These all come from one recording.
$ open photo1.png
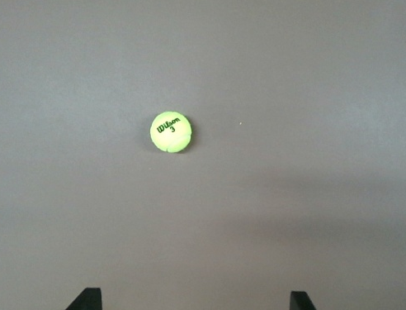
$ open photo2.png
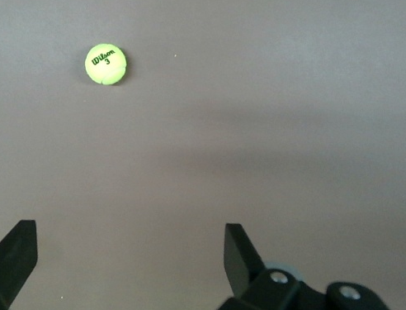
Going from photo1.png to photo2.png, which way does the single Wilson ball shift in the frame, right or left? left
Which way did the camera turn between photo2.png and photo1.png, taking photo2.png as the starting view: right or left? left
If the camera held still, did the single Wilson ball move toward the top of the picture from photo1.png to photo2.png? yes
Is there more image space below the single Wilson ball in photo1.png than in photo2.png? no
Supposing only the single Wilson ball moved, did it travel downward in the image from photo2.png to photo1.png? yes
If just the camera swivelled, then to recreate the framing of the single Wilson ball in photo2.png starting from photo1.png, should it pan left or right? right
